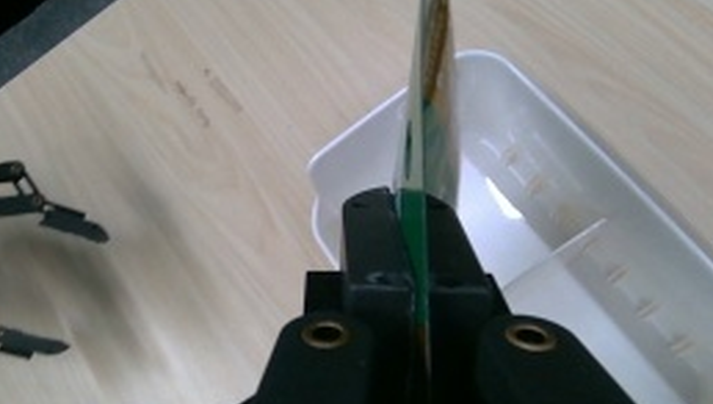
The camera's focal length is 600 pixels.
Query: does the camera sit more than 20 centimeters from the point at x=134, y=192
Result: yes
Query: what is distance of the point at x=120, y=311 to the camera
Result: The point at x=120, y=311 appears at a camera distance of 42 centimeters.
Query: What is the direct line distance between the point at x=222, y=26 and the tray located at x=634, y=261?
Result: As the crow flies, the point at x=222, y=26 to the tray located at x=634, y=261 is 35 centimeters.
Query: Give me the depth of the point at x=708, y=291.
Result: The range from the camera to the point at x=708, y=291 is 30 centimeters.
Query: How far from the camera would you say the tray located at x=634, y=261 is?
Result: The camera is separated from the tray located at x=634, y=261 by 35 centimeters.
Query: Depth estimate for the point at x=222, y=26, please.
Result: The point at x=222, y=26 appears at a camera distance of 48 centimeters.
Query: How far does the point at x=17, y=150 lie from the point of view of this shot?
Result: The point at x=17, y=150 lies at roughly 48 centimeters from the camera.
